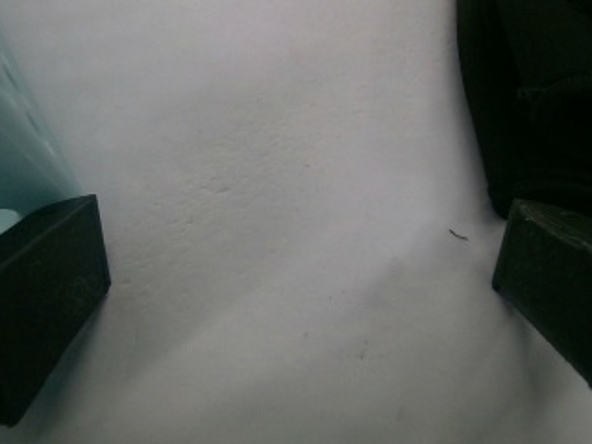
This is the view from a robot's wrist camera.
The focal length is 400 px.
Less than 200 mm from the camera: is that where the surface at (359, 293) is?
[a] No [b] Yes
[b]
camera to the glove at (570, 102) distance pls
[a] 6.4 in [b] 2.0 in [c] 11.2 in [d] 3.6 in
[d]
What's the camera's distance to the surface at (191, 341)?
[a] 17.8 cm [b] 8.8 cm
[b]
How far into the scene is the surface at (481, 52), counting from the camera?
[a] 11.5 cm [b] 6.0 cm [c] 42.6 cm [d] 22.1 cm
[a]
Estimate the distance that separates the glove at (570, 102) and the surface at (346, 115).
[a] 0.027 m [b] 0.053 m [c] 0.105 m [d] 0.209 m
[b]
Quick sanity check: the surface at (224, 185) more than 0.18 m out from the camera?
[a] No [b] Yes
[a]
